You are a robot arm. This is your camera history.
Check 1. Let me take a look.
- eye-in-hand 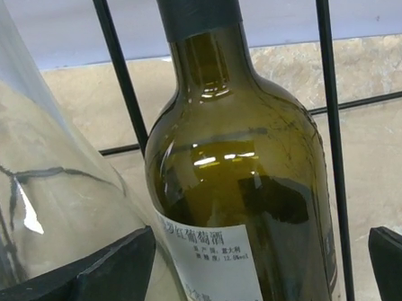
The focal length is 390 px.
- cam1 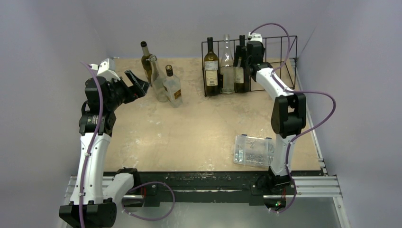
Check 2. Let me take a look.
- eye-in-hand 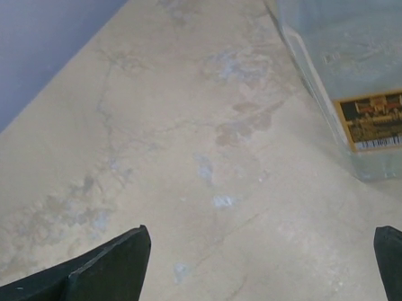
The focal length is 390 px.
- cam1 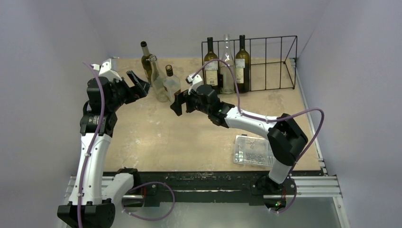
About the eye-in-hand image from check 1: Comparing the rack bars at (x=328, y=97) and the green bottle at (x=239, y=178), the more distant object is the rack bars.
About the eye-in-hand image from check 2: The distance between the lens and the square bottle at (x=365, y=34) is 14.9 cm.
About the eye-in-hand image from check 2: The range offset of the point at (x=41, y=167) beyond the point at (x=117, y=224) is 8.8 cm.
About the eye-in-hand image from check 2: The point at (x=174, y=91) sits 44.1 cm from the camera.
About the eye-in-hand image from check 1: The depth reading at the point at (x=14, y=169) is 15.9 cm.
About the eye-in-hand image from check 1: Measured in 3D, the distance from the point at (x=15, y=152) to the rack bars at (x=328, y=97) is 12.5 cm.
